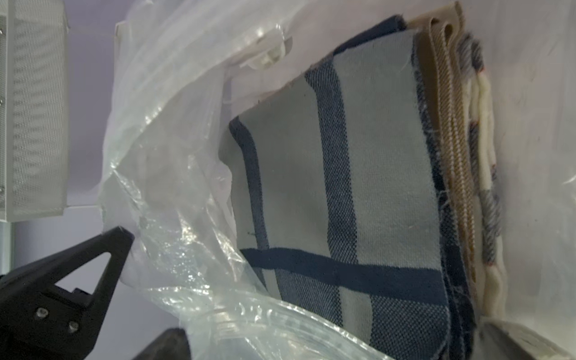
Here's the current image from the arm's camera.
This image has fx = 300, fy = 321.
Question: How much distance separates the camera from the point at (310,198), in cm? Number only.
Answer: 25.5

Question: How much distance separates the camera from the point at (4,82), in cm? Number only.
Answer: 52.9

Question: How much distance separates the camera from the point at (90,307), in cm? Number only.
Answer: 24.5

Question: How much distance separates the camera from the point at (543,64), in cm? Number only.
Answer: 19.3

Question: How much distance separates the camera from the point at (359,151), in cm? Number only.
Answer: 20.7

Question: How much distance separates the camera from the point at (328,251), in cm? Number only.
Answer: 23.7

